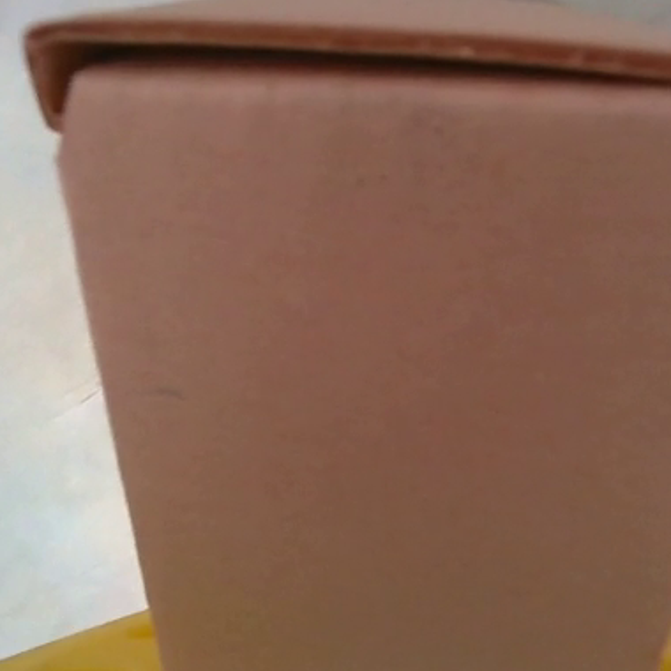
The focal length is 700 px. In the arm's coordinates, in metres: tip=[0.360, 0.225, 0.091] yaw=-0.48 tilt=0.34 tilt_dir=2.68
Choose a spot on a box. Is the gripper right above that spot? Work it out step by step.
Box: pixel (426, 253)
Spot straight below the gripper: (502, 366)
Offset right in the picture ~ 0.011 m (measured parallel to the ground, though from here the point appears left of the landing spot)
Offset up in the picture ~ 0.059 m
Picture right, in the arm's axes = (cos(yaw), sin(yaw)) = (cos(-0.48), sin(-0.48)) = (0.887, -0.462)
Picture up, in the arm's axes = (-sin(yaw), cos(yaw)) = (0.462, 0.887)
Move = offset right * picture right + offset up * picture up = 0.011 * (0.887, -0.462) + 0.059 * (0.462, 0.887) = (0.037, 0.047) m
Goal = tip + move = (0.360, 0.225) + (0.037, 0.047) = (0.397, 0.272) m
Length of the move = sqrt(0.037**2 + 0.047**2) = 0.060 m
Lined up (within 0.02 m)? 0.060 >= 0.02, so no
